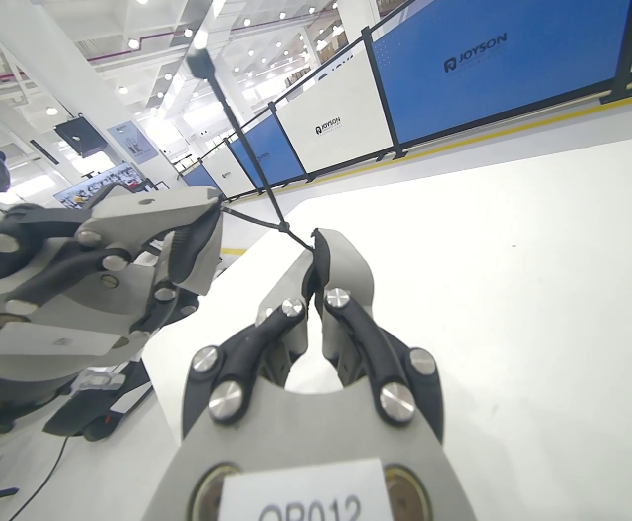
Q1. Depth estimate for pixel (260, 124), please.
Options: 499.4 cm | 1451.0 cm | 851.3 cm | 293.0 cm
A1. 293.0 cm

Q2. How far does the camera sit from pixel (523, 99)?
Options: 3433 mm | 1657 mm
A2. 1657 mm

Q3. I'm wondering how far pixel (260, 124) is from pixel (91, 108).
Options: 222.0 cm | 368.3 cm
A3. 368.3 cm

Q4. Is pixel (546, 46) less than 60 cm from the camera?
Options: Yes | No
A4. No

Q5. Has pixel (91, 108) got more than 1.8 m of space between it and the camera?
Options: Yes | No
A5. Yes

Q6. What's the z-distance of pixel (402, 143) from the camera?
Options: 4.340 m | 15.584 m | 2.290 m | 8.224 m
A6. 2.290 m

